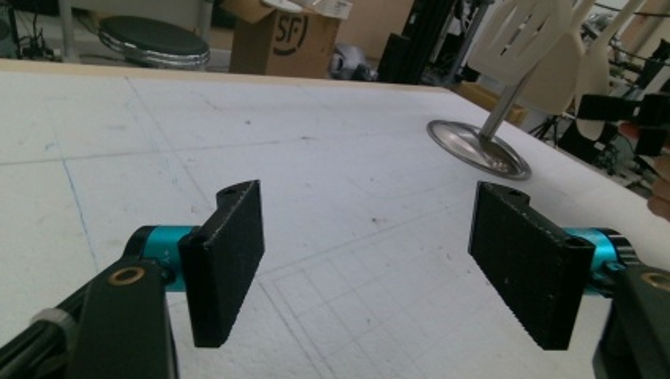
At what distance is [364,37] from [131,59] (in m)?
2.458

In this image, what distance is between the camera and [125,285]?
6.1 cm

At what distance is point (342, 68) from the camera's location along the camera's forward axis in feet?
8.111

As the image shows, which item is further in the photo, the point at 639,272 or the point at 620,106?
the point at 620,106

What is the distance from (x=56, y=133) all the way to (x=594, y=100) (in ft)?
1.429

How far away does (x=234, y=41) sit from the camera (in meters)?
1.800

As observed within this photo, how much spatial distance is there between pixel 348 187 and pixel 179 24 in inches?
71.82

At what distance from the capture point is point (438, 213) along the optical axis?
0.960ft

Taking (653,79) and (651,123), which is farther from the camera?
(653,79)

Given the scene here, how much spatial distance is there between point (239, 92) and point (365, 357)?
1.005 feet

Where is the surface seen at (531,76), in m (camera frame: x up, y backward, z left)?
(0.136, -0.409, -0.236)

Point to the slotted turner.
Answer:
(523, 35)

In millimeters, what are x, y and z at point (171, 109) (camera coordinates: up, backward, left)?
(70, -298, 143)

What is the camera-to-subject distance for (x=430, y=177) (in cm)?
34.6

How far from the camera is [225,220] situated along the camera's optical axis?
7.7cm

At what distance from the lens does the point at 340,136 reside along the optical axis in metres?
0.359

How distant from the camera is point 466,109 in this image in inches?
24.86

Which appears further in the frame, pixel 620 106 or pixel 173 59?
pixel 173 59
